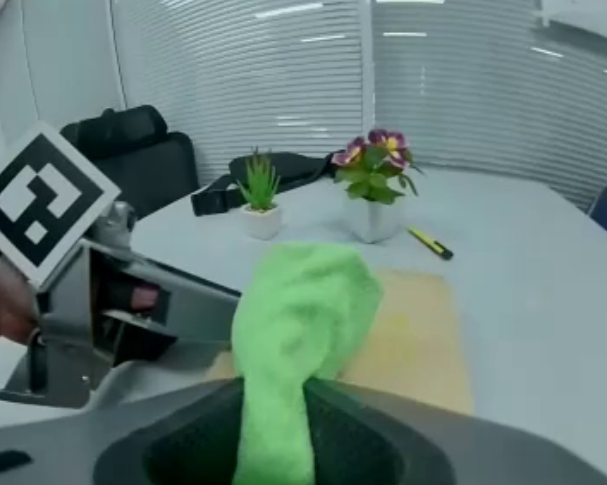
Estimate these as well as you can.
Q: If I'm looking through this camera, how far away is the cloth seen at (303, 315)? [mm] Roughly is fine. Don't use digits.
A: one hundred thirteen millimetres
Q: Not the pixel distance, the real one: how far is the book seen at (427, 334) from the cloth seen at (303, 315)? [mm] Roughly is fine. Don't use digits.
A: ninety-eight millimetres
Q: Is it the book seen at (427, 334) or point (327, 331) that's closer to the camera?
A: point (327, 331)
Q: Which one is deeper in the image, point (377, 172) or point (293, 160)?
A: point (293, 160)
